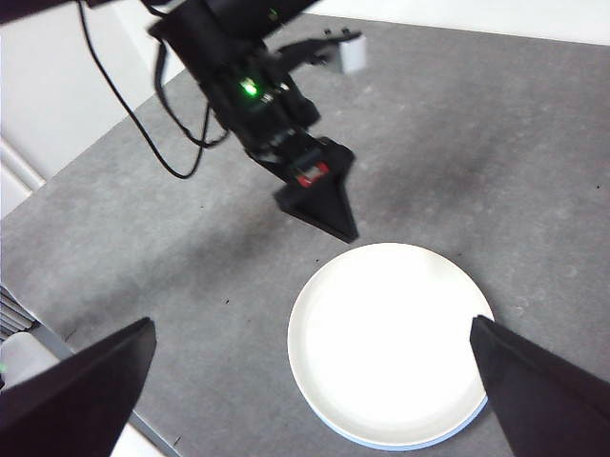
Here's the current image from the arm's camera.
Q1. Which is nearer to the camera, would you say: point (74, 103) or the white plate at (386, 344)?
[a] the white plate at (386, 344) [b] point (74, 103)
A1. a

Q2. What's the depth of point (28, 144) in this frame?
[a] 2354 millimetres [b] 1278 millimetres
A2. b

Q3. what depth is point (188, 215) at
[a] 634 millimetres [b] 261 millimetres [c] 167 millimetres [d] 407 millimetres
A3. a

